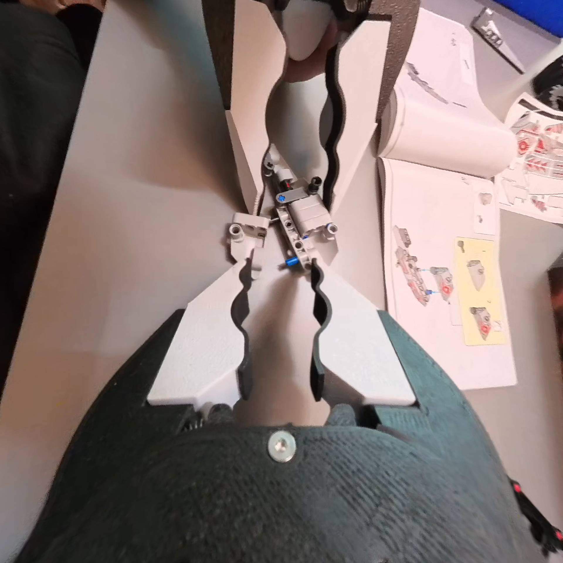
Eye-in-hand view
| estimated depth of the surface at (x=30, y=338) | 12.5 centimetres |
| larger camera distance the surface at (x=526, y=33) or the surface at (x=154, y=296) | The surface at (x=526, y=33) |
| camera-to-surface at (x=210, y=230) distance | 15.9 centimetres |
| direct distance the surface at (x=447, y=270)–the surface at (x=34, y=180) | 30.6 centimetres |
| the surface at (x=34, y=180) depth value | 14.4 centimetres |
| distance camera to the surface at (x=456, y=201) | 21.6 centimetres |
